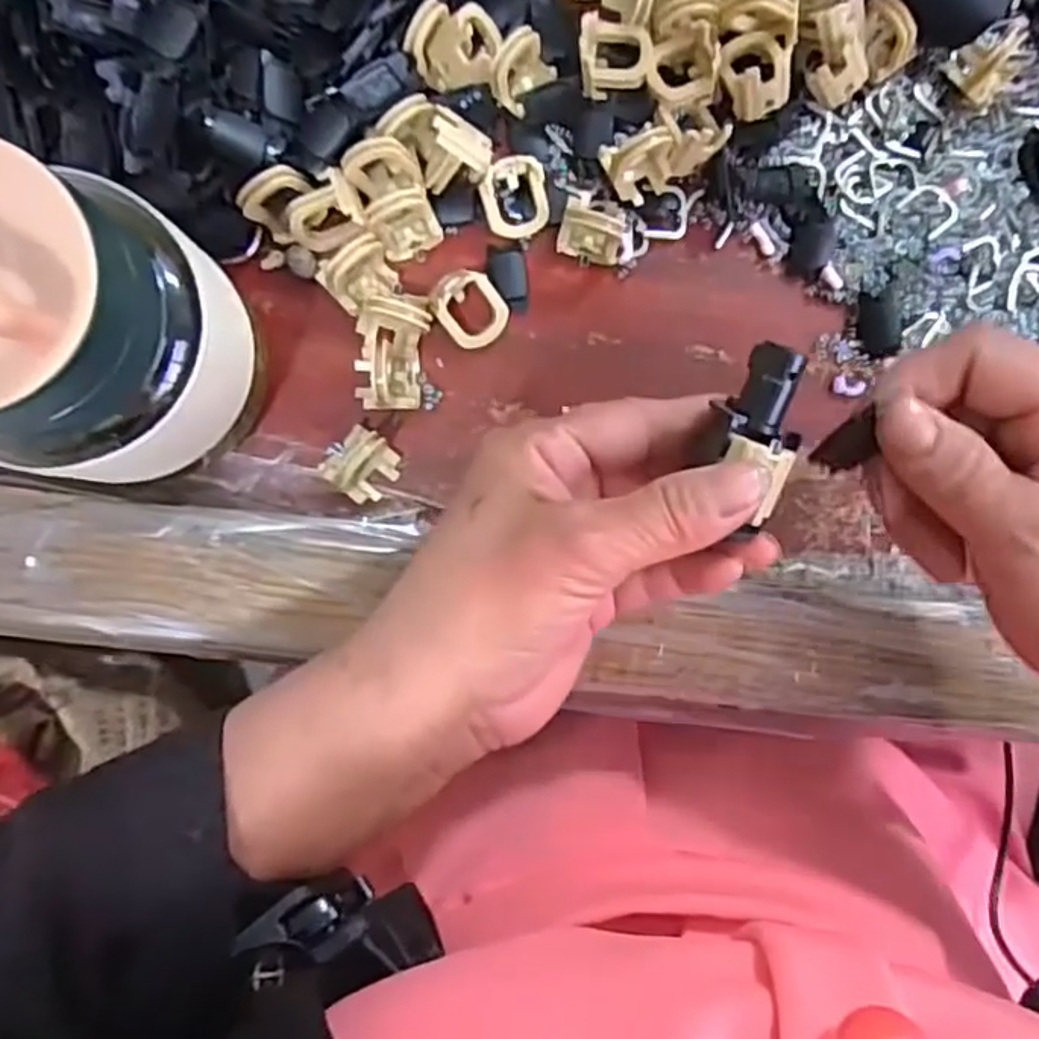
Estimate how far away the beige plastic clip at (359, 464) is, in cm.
28.4
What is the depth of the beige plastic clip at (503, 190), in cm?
28.5
